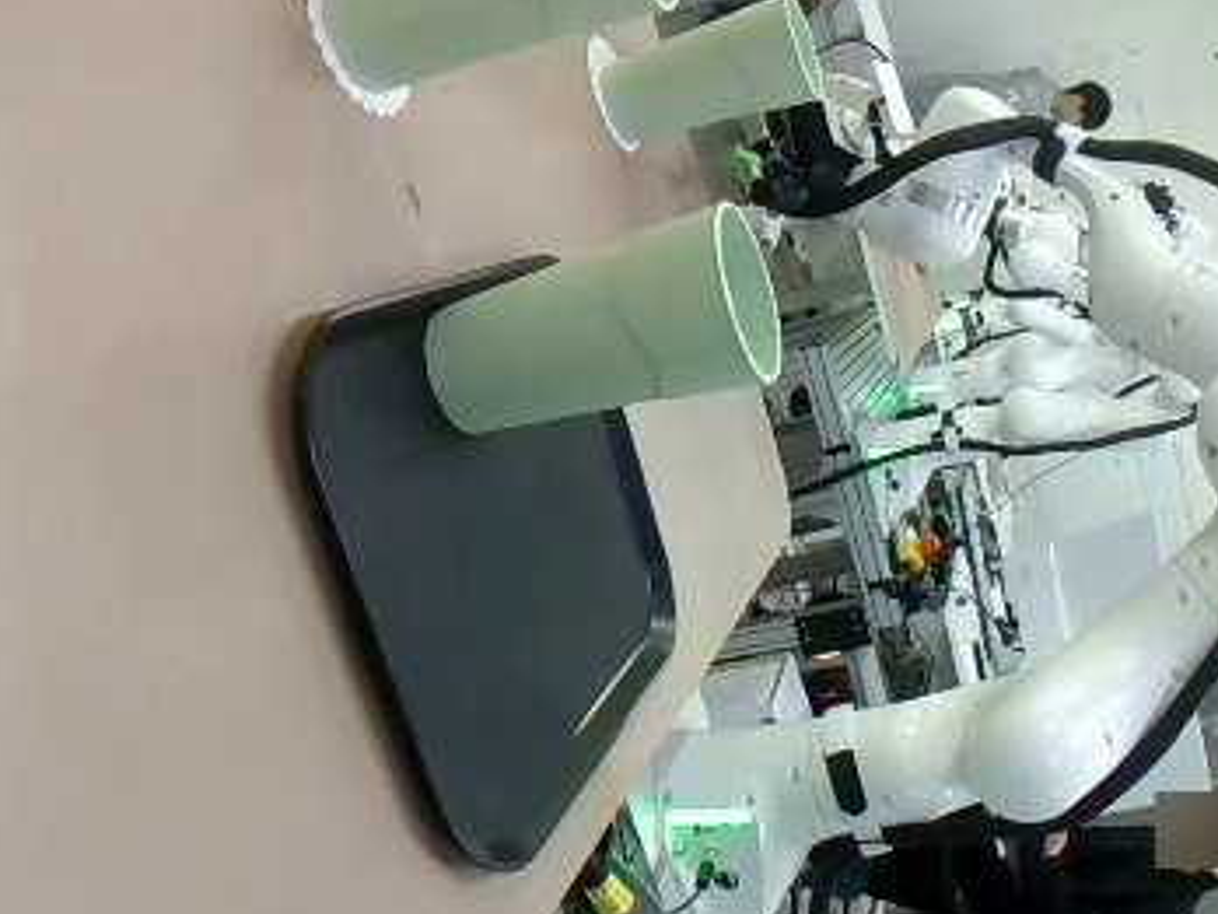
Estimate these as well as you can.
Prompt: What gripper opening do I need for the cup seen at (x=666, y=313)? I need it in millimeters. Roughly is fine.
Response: That'd be about 71mm.

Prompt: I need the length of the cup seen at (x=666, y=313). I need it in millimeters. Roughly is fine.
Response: I make the cup seen at (x=666, y=313) about 173mm.

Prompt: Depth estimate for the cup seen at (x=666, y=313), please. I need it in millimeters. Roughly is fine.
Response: The depth is 549mm.

